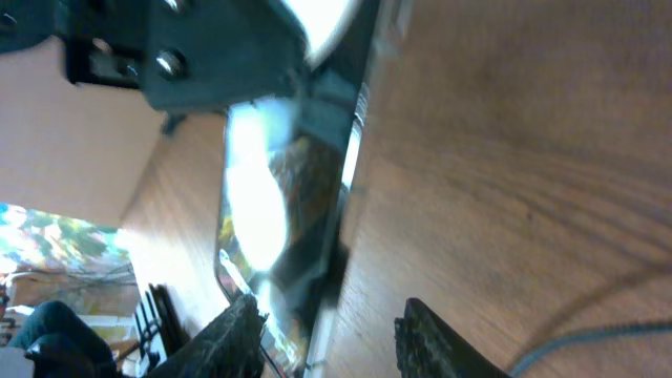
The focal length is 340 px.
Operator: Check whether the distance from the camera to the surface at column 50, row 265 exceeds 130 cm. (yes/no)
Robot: yes
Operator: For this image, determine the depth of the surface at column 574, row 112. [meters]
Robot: From the viewpoint of this photo, the surface at column 574, row 112 is 0.205 m away.
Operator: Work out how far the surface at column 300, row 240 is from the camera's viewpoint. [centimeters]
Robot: Along the camera's viewing axis, the surface at column 300, row 240 is 9.2 cm out.
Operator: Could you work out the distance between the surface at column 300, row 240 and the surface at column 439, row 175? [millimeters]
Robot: The direct distance between the surface at column 300, row 240 and the surface at column 439, row 175 works out to 186 mm.
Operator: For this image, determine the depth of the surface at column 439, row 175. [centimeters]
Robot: The surface at column 439, row 175 lies at roughly 25.4 cm from the camera.
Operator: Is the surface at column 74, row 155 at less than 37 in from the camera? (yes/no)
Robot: yes
